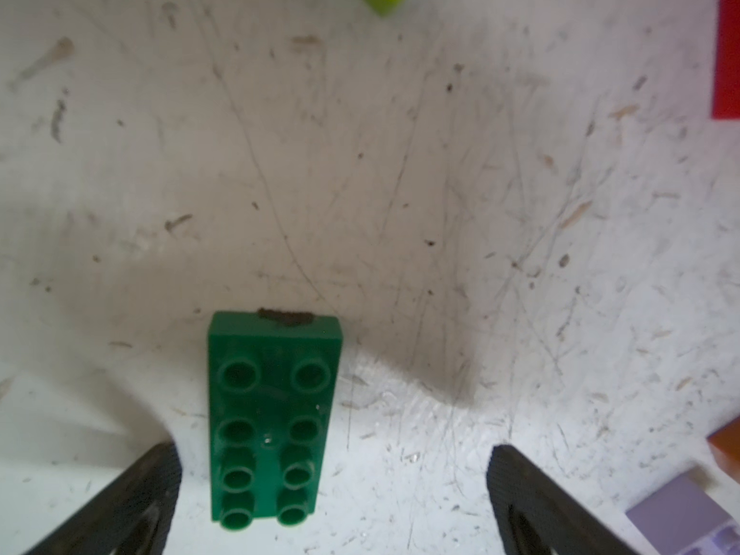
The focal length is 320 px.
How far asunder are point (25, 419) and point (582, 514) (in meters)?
0.133

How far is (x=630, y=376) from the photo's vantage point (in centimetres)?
12.6

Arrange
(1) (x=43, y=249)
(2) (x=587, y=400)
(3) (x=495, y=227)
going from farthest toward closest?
(2) (x=587, y=400), (3) (x=495, y=227), (1) (x=43, y=249)

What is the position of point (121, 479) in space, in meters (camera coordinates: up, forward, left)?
(-0.046, 0.070, 0.060)

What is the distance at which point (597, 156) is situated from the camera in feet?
0.285

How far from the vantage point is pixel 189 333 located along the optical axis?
0.249 ft

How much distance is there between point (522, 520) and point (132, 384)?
0.344 feet

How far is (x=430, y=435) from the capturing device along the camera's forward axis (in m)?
0.113

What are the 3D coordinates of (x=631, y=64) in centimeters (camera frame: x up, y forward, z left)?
(4.5, 8.0, -5.8)

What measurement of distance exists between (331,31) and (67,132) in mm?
53

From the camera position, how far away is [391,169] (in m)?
0.074

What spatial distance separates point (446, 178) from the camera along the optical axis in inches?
3.09

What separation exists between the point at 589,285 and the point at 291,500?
106 millimetres

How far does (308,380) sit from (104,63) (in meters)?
0.072

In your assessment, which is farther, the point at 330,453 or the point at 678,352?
the point at 678,352

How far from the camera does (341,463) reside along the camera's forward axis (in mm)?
108

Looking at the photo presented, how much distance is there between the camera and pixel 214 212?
6.7cm

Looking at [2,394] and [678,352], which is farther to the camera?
[678,352]

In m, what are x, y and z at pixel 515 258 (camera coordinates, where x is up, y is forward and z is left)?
(0.005, 0.093, -0.039)

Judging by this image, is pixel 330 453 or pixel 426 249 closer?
pixel 426 249

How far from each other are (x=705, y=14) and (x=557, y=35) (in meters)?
0.035

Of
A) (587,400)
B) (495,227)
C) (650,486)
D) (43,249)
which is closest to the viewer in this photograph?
(43,249)

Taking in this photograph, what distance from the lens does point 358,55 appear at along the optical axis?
63 millimetres
